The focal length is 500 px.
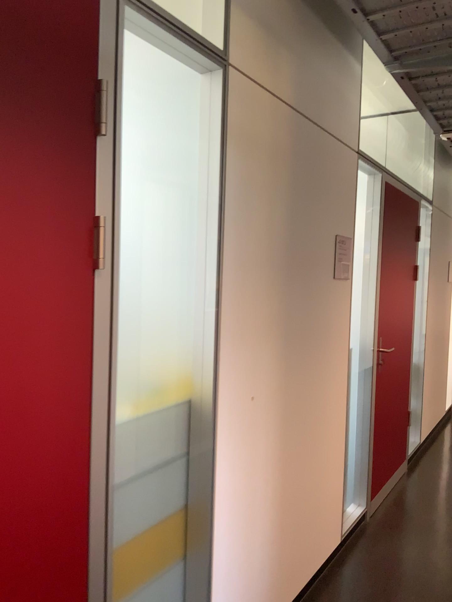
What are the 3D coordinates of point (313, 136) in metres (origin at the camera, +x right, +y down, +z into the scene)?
(0.37, -0.70, 2.17)

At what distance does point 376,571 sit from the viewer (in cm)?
257

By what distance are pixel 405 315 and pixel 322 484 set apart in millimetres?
1655

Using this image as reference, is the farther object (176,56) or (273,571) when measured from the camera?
(273,571)

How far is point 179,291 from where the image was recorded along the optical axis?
1.61 meters

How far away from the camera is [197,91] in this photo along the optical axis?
163 centimetres

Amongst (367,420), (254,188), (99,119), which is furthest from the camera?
(367,420)

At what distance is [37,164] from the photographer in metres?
1.01

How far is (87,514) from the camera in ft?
3.86

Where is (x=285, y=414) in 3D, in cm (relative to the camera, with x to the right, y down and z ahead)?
(24, 47, 207)

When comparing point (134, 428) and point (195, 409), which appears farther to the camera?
point (195, 409)

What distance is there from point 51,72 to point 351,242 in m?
1.95

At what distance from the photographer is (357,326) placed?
114 inches

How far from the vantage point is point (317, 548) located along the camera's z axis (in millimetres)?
2492

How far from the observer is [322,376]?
2.41 m

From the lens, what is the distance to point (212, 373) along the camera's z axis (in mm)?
1605

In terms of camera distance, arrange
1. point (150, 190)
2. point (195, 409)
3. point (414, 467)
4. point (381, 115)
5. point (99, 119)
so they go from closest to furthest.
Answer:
point (99, 119), point (150, 190), point (195, 409), point (414, 467), point (381, 115)

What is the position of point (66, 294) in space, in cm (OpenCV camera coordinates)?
(-35, -1, 109)

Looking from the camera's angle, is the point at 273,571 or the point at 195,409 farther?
the point at 273,571

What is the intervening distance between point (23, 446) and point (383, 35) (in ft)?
5.50

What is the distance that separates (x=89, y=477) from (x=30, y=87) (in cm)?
86

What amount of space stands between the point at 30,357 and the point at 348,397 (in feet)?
6.94

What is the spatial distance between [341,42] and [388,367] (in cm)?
203
